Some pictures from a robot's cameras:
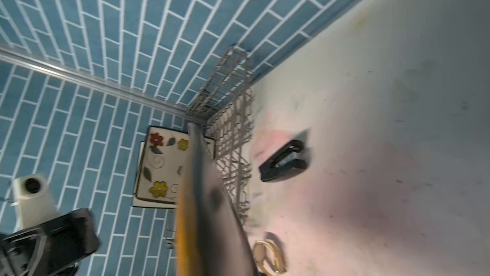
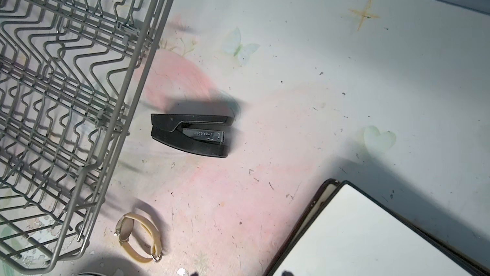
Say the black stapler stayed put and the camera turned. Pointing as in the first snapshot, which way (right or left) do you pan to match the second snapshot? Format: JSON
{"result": "right"}
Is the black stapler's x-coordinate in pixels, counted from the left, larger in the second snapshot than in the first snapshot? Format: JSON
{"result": "no"}
